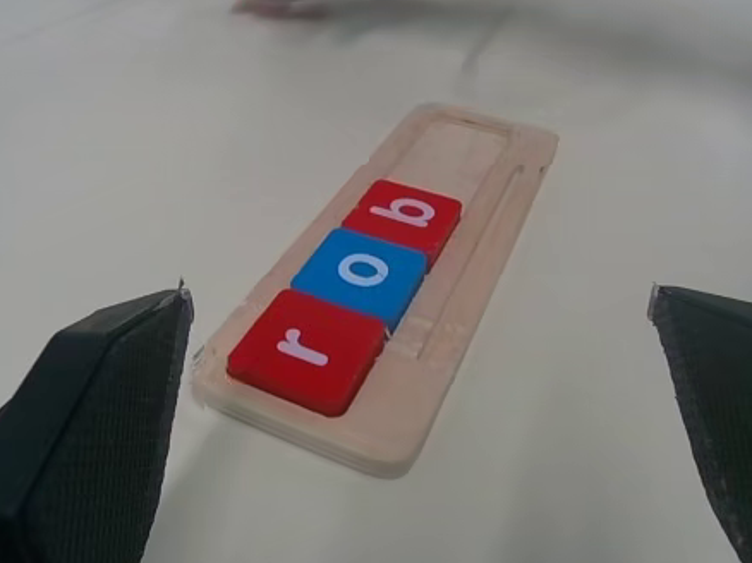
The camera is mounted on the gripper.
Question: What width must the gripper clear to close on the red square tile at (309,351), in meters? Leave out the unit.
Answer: 0.031

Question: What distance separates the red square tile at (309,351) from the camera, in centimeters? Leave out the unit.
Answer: 16.9

